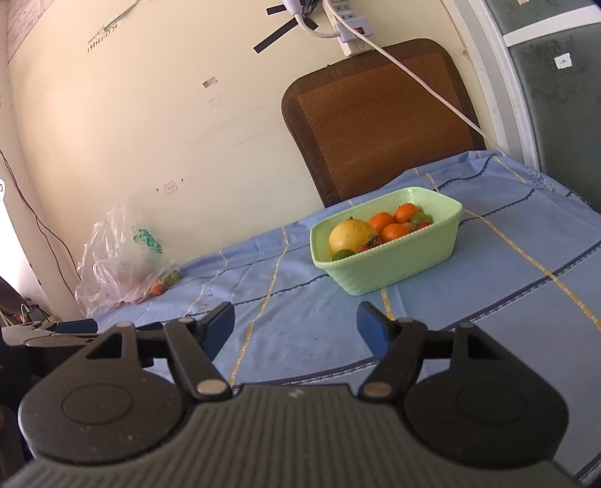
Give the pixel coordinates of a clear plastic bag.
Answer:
[116, 270]

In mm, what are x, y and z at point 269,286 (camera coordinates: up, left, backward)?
(-69, 36, -415)

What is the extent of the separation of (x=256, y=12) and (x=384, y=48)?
284 mm

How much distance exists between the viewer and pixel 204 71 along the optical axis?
20.32 inches

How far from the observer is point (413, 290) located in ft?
0.858

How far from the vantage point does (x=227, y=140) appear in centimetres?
57.3

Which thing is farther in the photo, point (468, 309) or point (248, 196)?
point (248, 196)

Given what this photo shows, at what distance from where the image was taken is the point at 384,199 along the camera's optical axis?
16.28 inches

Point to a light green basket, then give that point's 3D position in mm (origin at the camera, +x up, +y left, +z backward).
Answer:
(394, 268), at (-28, -103, -275)

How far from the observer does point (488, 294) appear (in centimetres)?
20.3

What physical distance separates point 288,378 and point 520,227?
12.17 inches

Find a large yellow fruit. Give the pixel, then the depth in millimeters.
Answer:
[351,236], 317 millimeters

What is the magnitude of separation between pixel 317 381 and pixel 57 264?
1.001 meters

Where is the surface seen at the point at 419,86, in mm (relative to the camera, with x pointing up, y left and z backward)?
(311, -253, -460)

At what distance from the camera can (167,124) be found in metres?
0.569

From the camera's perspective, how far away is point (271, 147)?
0.569 metres

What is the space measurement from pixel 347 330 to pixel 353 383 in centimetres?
6.5

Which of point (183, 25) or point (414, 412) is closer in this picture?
point (414, 412)

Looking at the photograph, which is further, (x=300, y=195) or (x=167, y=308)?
(x=300, y=195)

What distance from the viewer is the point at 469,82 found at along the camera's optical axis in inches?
17.78
